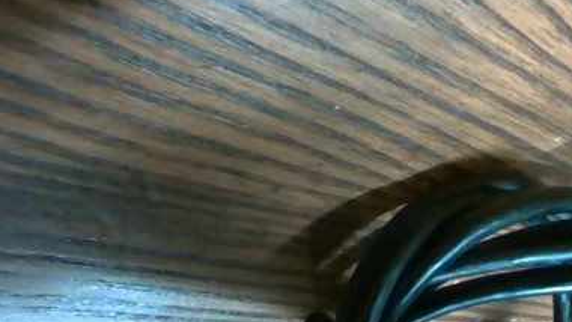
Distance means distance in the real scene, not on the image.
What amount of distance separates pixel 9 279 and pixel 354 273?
52 mm

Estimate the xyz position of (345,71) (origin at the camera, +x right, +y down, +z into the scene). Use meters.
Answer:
(0.009, -0.013, 0.072)

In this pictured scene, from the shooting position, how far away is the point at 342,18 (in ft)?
0.222

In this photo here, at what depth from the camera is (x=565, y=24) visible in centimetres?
7.8

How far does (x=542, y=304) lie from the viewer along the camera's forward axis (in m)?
0.124

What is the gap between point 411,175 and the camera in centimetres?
8.7

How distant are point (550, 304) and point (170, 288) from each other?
10.2cm

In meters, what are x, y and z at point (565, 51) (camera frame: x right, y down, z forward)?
(0.050, -0.020, 0.081)

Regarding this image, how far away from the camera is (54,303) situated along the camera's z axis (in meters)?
0.081

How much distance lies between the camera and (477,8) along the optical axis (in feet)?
0.235

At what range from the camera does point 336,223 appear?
0.088 meters

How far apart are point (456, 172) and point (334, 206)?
0.025 meters

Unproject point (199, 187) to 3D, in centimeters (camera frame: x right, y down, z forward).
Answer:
(-1.3, 0.4, 7.6)

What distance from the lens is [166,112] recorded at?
6.9 centimetres

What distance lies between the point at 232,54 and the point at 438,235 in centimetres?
4.6

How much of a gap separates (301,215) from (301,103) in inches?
0.84

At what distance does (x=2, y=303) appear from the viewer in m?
0.078

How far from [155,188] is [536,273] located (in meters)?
0.069
